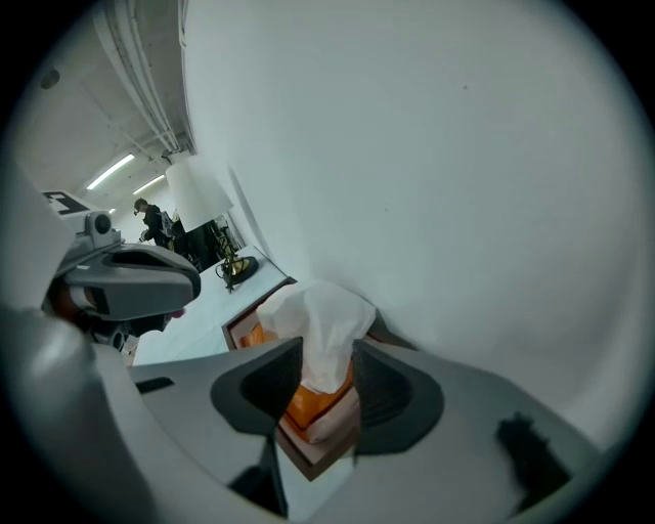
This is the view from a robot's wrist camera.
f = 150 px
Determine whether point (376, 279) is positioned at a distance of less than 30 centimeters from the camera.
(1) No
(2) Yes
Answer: (2) Yes
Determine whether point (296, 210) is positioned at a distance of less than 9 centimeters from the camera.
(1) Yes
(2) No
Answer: (2) No
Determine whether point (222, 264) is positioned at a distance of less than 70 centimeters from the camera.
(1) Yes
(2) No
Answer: (1) Yes
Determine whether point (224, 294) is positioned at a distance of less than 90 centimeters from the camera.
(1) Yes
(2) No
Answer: (1) Yes
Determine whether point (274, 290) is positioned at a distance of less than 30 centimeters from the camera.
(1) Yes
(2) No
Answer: (1) Yes
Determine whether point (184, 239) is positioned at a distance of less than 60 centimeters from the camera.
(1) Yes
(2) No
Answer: (2) No
